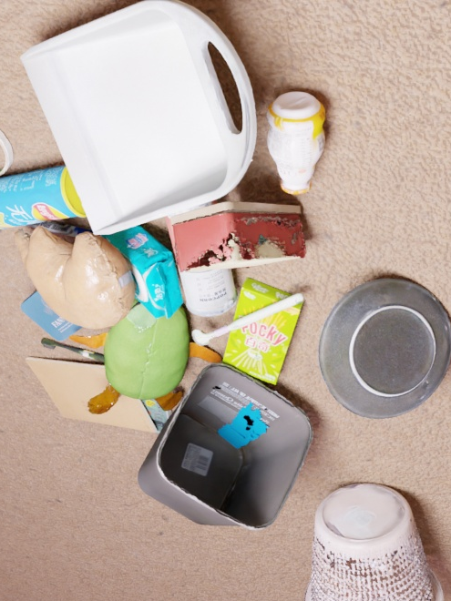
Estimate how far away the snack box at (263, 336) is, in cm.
116.4
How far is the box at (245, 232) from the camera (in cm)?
96.2
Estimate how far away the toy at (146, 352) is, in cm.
123.5
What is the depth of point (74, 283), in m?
1.05
